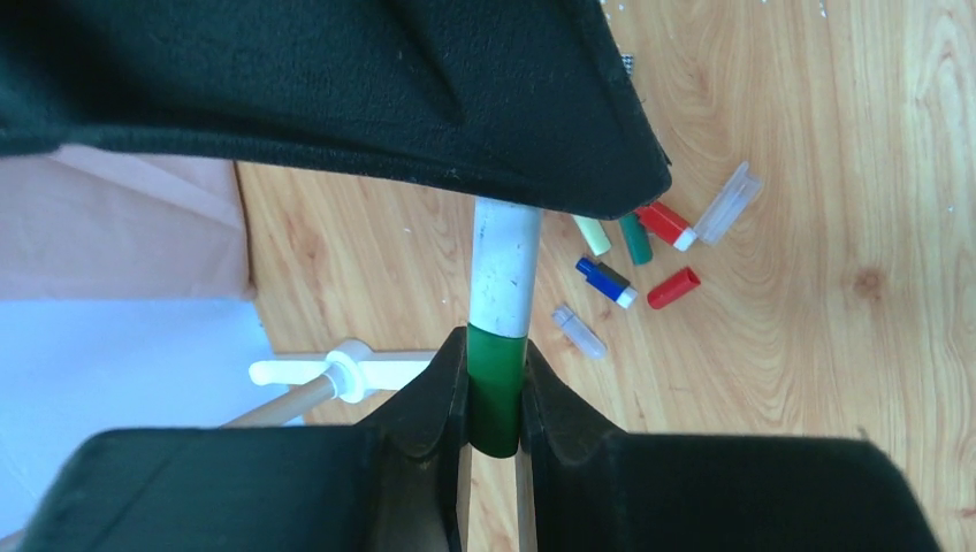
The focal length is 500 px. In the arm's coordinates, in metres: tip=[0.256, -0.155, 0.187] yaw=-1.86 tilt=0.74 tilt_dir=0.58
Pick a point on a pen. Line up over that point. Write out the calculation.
Pen: at (504, 270)
Going straight down, the gripper lands at: (675, 213)
Offset right in the image ≈ 0.028 m (as if seen from straight overhead; perspective puts the point's pixel left of the landing spot)
Offset up in the image ≈ 0.043 m (as if seen from straight overhead; perspective puts the point's pixel below the landing spot)
Image right, in the arm's axes = (cos(yaw), sin(yaw)) = (cos(-1.86), sin(-1.86)) = (-0.285, -0.958)
Image up, in the arm's axes = (-sin(yaw), cos(yaw)) = (0.958, -0.285)
Move = offset right × image right + offset up × image up = 0.028 × (-0.285, -0.958) + 0.043 × (0.958, -0.285) = (0.033, -0.039) m
New position = tip + move = (0.256, -0.155) + (0.033, -0.039) = (0.289, -0.194) m
Distance to move = √(0.033² + (-0.039)²) = 0.051 m
Lined up before the move (within 0.02 m)? 0.051 ≥ 0.02, so no
